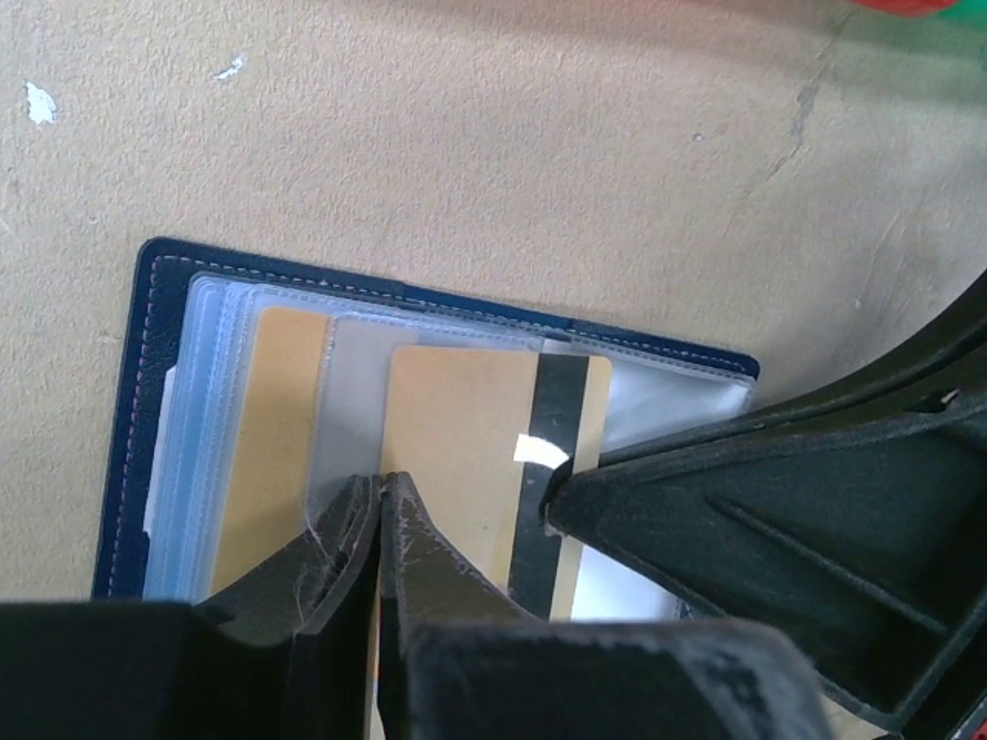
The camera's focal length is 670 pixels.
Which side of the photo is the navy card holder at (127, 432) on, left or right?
left

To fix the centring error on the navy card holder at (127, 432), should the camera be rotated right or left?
left

